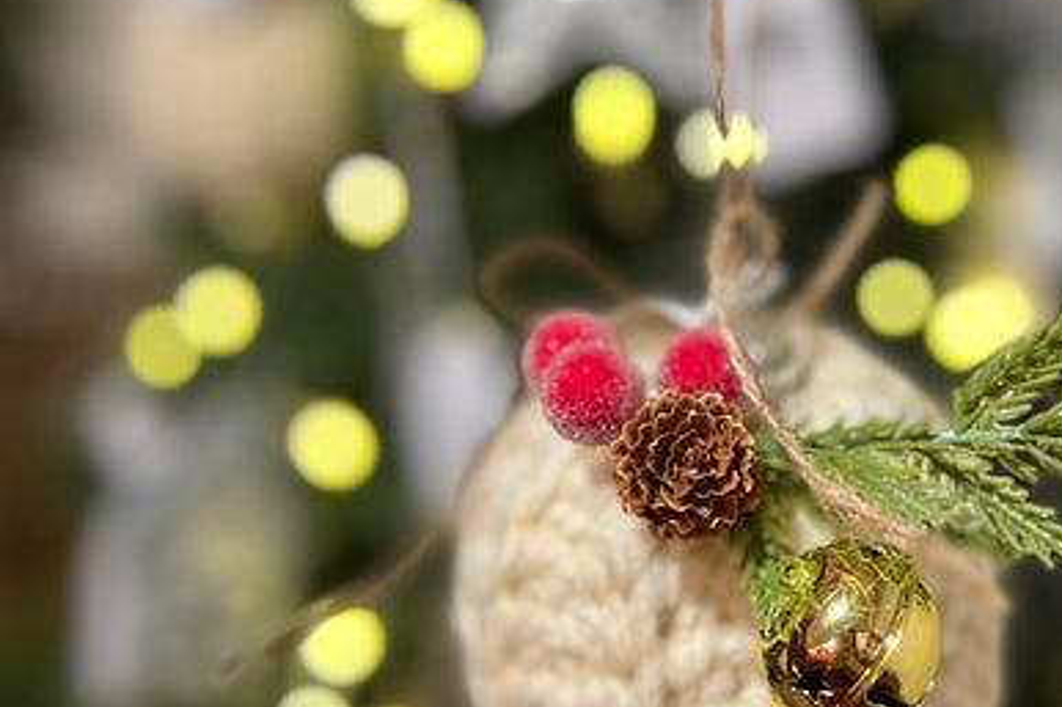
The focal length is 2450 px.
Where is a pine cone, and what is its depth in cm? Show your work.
Location: (686, 466)
Opposite edges: (645, 405), (730, 526)
Size in the image = √((730 - 645)² + (526 - 405)²) = 148 px
Actual size ≈ 2.0 cm
Depth = focal length · actual size / size in the image = 2450 · 2.0 / 148 = 33.1 cm
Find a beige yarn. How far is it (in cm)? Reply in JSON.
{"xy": [686, 672], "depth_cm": 35.0}
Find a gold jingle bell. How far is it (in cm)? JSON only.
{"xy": [857, 642], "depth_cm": 32.5}
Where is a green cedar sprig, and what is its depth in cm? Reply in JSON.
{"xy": [1002, 444], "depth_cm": 33.2}
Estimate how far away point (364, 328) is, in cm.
71.8
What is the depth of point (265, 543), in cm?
76.6
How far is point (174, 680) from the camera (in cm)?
78.0
